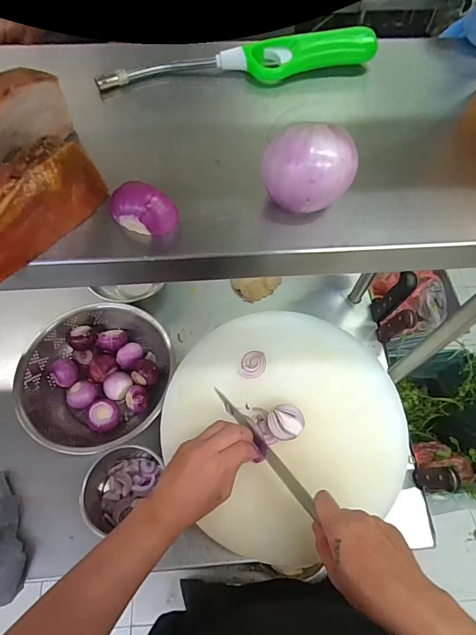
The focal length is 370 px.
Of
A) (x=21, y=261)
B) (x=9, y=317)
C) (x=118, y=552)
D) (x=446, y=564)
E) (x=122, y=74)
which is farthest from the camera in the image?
(x=446, y=564)

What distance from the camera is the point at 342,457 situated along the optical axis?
0.530 meters

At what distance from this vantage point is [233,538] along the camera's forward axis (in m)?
0.489

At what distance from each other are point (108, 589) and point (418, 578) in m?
0.310

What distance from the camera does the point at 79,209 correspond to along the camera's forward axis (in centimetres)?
25.1

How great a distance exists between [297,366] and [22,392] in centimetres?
44.6

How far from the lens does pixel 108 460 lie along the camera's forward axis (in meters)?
0.611

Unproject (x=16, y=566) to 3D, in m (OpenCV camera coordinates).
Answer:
(-0.319, 0.359, 0.541)

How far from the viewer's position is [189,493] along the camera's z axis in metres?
0.443

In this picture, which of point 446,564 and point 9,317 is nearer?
point 9,317

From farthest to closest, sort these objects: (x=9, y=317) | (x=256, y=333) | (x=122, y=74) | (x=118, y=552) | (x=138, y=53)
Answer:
(x=9, y=317)
(x=256, y=333)
(x=118, y=552)
(x=138, y=53)
(x=122, y=74)

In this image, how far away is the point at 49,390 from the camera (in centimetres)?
65.9

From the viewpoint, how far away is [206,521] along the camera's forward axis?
496 millimetres

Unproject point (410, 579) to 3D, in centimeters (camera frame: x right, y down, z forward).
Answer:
(16.7, 25.4, 36.4)

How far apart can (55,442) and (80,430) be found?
0.052m

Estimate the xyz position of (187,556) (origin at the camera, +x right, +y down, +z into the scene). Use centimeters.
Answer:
(-7.7, 36.4, 57.2)

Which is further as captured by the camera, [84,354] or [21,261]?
[84,354]

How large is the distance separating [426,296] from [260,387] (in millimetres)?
755

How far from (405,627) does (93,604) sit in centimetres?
29.6

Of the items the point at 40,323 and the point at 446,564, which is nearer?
the point at 40,323

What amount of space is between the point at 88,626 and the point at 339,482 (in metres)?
0.331

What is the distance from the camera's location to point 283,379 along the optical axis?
589mm

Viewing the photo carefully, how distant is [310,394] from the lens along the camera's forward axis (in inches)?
22.40
